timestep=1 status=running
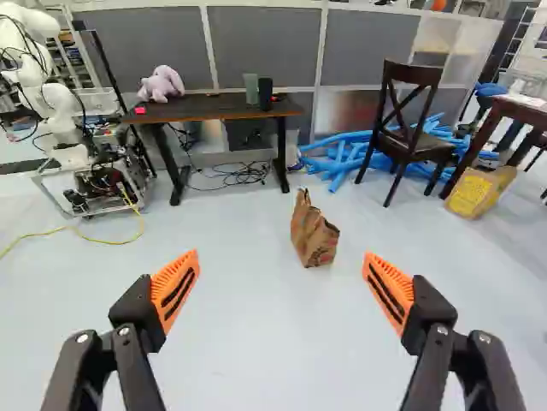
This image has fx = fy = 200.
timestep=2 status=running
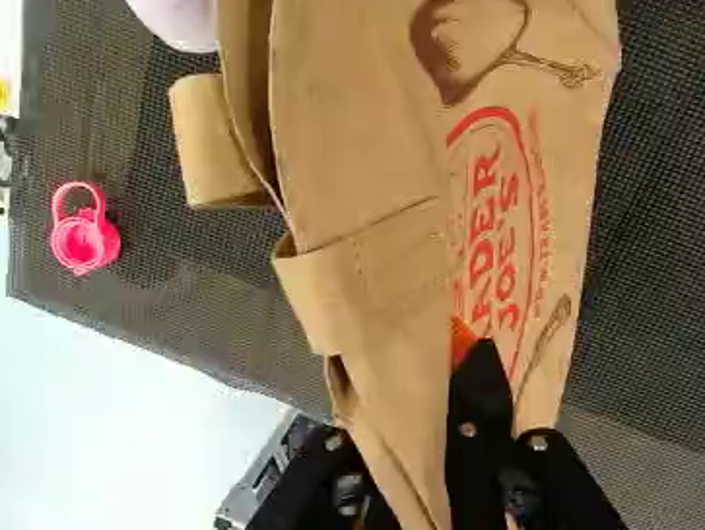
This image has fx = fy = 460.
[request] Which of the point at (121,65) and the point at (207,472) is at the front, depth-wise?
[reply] the point at (121,65)
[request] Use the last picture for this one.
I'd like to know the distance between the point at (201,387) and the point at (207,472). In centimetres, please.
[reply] 28 cm
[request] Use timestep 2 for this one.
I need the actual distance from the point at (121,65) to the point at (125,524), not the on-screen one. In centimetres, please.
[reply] 161 cm
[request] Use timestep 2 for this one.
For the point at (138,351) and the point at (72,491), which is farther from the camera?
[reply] the point at (72,491)
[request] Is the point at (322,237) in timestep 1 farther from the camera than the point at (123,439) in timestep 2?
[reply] no
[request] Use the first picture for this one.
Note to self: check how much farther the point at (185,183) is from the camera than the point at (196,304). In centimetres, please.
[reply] 80 cm
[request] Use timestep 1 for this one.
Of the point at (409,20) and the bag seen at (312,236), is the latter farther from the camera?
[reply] no
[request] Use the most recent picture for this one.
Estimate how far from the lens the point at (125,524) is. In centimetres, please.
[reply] 161 cm
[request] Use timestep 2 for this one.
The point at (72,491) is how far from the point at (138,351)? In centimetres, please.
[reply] 59 cm
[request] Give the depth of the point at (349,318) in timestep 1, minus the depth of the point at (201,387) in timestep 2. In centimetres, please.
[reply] -41 cm
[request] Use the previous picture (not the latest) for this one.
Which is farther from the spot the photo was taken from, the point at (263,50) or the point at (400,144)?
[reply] the point at (263,50)
